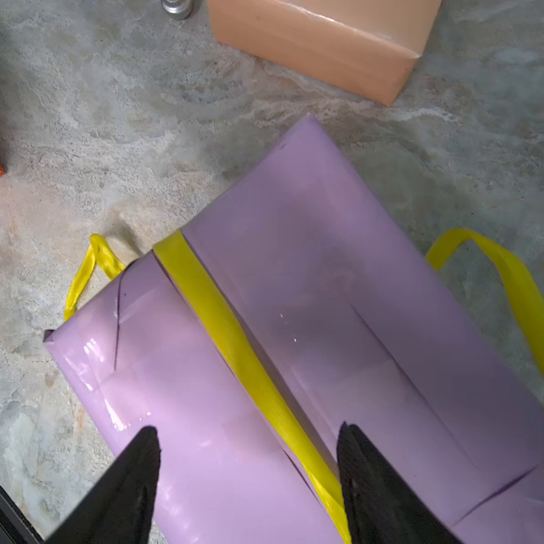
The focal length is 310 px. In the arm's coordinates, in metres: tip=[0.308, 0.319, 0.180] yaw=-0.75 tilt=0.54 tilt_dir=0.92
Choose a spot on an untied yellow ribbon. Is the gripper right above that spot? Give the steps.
Untied yellow ribbon: at (222, 329)
Going straight down, the gripper lands at: (248, 401)
Gap right in the picture ≈ -0.012 m
Gap up in the picture ≈ 0.029 m
Picture right, in the arm's axes = (cos(yaw), sin(yaw)) = (cos(-0.75), sin(-0.75)) = (0.732, -0.682)
Picture up, in the arm's axes = (-sin(yaw), cos(yaw)) = (0.682, 0.732)
Move = gap right * picture right + gap up * picture up = -0.012 * (0.732, -0.682) + 0.029 * (0.682, 0.732) = (0.011, 0.029) m
New position = tip + move = (0.308, 0.319) + (0.011, 0.029) = (0.319, 0.348) m
Distance to move = sqrt(0.011^2 + 0.029^2) = 0.031 m
Lined up (within 0.02 m)? 0.031 >= 0.02, so no
